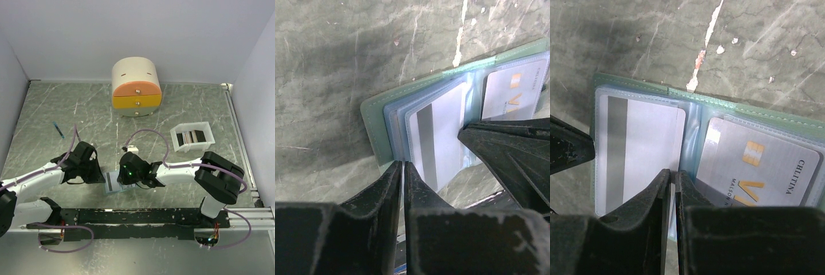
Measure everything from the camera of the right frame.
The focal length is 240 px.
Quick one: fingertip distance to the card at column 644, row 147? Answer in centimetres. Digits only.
2.6
